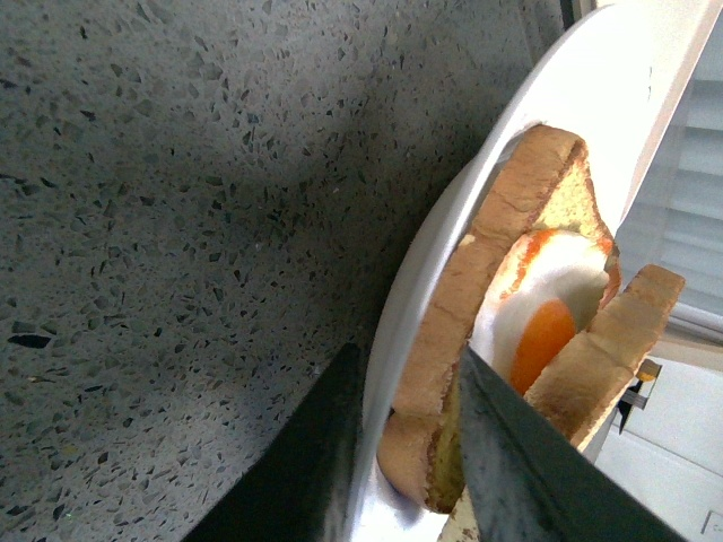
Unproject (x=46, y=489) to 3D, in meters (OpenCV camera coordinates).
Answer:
(-0.056, 0.038, 0.080)

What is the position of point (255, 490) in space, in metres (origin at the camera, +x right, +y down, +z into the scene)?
(-0.014, 0.029, 0.061)

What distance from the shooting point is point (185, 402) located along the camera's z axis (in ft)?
0.33

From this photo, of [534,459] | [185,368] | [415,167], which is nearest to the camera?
[534,459]

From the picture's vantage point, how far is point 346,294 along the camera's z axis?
128 mm

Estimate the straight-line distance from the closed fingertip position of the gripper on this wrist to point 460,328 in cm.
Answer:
2.0

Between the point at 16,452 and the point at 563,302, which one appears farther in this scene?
the point at 563,302

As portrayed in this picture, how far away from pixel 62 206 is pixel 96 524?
0.07 metres

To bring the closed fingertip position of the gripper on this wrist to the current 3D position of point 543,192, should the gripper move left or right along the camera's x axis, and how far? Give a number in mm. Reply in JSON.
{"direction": "right", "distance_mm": 37}

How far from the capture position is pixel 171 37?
0.07 meters

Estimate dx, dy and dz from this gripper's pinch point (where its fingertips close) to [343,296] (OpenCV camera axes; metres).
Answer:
(-0.015, -0.013, 0.026)

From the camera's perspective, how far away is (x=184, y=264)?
0.09 metres

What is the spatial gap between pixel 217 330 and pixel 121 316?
0.87 inches

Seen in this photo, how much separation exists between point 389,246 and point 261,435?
6.5 centimetres

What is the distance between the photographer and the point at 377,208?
127 millimetres

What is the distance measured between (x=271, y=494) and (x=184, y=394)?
0.151ft

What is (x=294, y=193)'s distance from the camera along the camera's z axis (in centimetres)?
10.3

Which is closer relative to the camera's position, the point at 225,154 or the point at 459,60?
the point at 225,154

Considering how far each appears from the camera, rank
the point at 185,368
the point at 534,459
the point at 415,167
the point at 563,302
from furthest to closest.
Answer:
the point at 563,302, the point at 415,167, the point at 185,368, the point at 534,459

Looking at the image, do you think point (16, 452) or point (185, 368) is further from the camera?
point (185, 368)

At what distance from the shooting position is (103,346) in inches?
3.15

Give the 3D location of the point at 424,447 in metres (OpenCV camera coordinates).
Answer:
(0.016, 0.044, 0.115)

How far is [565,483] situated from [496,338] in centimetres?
7.4

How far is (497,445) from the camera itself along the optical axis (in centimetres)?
7.8

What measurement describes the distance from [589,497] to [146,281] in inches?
3.13

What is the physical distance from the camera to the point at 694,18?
35.2 cm

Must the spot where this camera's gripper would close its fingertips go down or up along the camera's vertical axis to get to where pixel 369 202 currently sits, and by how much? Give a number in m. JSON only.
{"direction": "up", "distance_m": 0.039}
